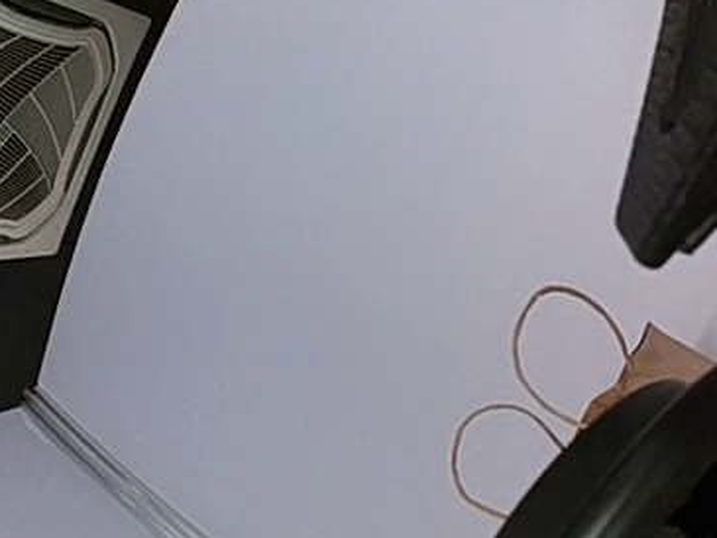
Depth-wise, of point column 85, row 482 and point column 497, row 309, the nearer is point column 497, row 309.
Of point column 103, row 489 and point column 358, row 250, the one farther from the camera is point column 103, row 489.
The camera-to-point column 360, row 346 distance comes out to 68.7 cm.
